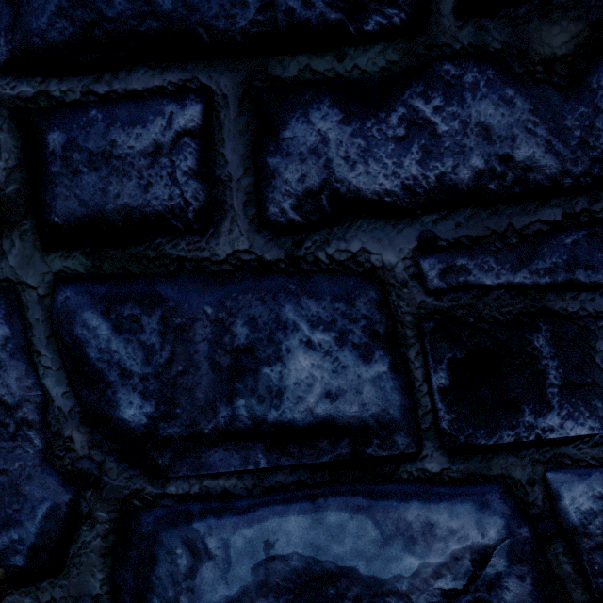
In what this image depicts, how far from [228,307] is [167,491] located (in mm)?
498

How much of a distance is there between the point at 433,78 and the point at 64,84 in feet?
2.91

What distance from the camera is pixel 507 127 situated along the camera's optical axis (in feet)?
2.41

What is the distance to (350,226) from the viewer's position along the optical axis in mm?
742

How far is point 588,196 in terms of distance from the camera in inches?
29.3

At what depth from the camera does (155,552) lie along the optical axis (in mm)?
779

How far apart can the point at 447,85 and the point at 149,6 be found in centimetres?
73

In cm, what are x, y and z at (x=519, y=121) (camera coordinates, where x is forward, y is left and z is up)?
(73, -53, 44)

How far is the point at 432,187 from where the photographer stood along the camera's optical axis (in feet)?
2.43

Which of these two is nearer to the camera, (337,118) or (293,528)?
(337,118)

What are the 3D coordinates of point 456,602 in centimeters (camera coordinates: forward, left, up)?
(79, -41, -79)

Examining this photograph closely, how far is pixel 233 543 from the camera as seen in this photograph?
779 millimetres

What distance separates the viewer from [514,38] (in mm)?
724

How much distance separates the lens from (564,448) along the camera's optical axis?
0.77 meters

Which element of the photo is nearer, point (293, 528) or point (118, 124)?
point (118, 124)

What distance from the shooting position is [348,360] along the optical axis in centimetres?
76

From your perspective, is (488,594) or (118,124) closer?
(118,124)

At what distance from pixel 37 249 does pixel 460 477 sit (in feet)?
3.95

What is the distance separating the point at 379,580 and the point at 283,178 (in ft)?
3.48

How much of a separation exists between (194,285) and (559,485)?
1.07 m

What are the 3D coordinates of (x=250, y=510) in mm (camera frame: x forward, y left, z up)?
(775, 132, -537)
